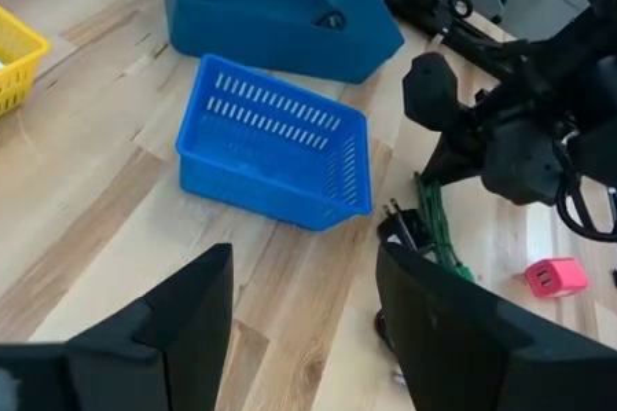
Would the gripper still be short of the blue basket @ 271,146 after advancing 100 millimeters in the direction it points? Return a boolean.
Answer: true
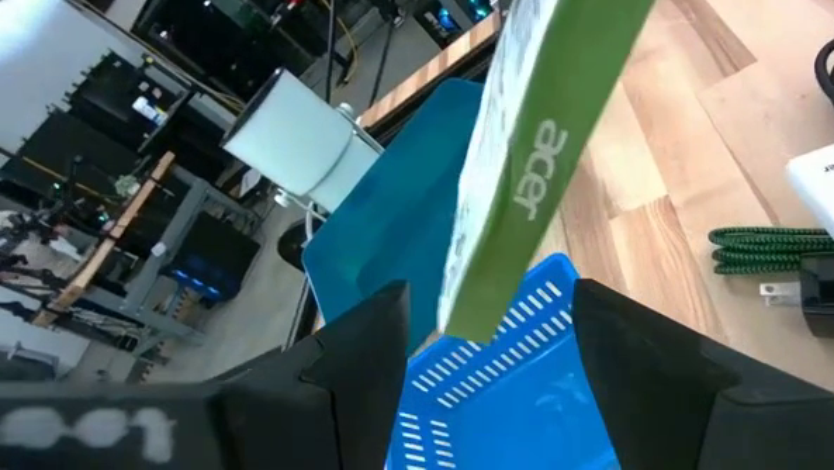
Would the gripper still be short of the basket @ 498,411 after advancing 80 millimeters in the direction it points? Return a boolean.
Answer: true
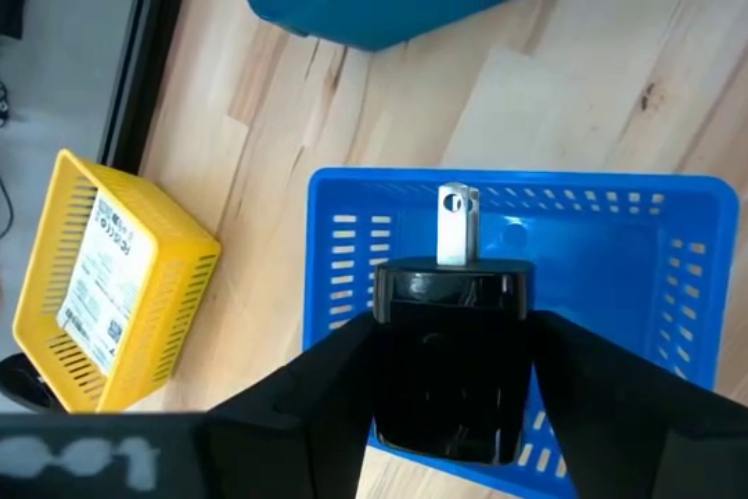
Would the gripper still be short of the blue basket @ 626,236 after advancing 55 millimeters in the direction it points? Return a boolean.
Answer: true
